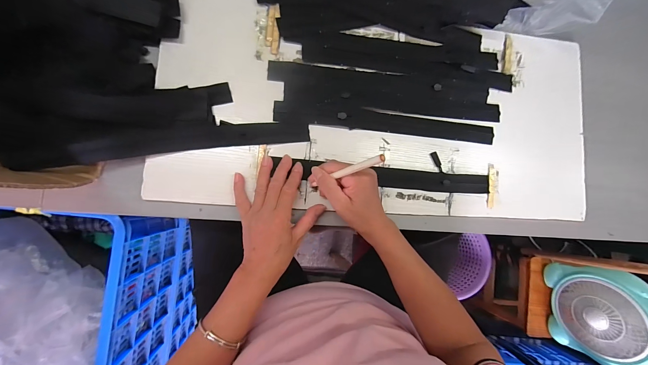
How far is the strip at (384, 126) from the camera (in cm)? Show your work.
Edge pixels: (273, 110), (493, 133)
Actual span ≈ 34.4 cm
Span in pixels = √((493 − 273)² + (133 − 110)²) = 221 px
Focal length ≈ 270 px
Distance = focal length × actual span ÷ span in pixels = 270 × 34.4 ÷ 221 = 42.0 cm
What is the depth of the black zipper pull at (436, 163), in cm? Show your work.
Edge pixels: (432, 152), (442, 172)
Actual span ≈ 3.7 cm
Span in pixels = √((442 − 432)² + (172 − 152)²) = 22 px
Distance = focal length × actual span ÷ span in pixels = 270 × 3.7 ÷ 22 = 45.4 cm
